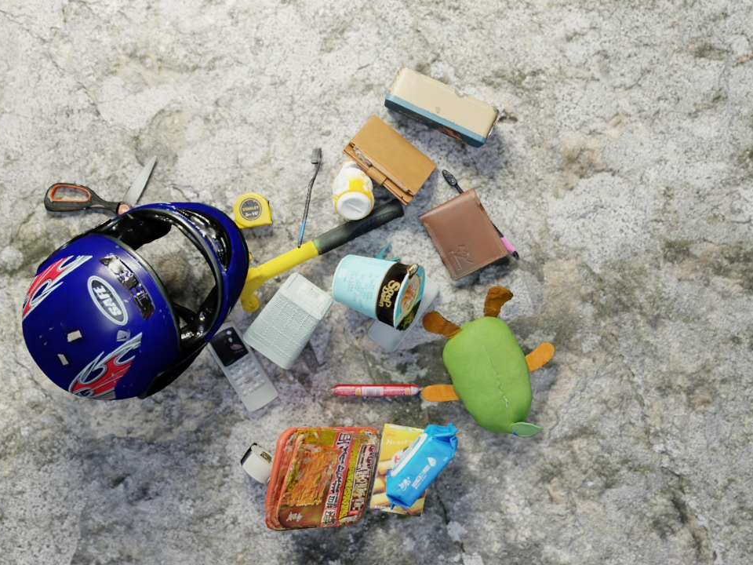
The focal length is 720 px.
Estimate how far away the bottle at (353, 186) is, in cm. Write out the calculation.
Opposite edges: (351, 159), (351, 220)
Actual size across the line of sight ≈ 9.4 cm
Size in pixels = 220 - 159 = 61 px
Depth = focal length · actual size / size in pixels = 720 · 9.4 / 61 = 111.0 cm
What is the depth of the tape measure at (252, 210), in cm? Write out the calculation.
Opposite edges: (233, 210), (270, 210)
Actual size across the line of sight ≈ 6.0 cm
Size in pixels = 270 - 233 = 37 px
Depth = focal length · actual size / size in pixels = 720 · 6.0 / 37 = 116.8 cm
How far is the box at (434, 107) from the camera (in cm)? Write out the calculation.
Opposite edges: (392, 84), (491, 129)
Actual size across the line of sight ≈ 16.9 cm
Size in pixels = √((491 - 392)² + (129 - 84)²) = 109 px
Depth = focal length · actual size / size in pixels = 720 · 16.9 / 109 = 111.6 cm
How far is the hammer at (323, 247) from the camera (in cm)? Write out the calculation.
Opposite edges: (240, 300), (396, 199)
Actual size across the line of sight ≈ 29.2 cm
Size in pixels = √((396 - 240)² + (300 - 199)²) = 186 px
Depth = focal length · actual size / size in pixels = 720 · 29.2 / 186 = 113.0 cm
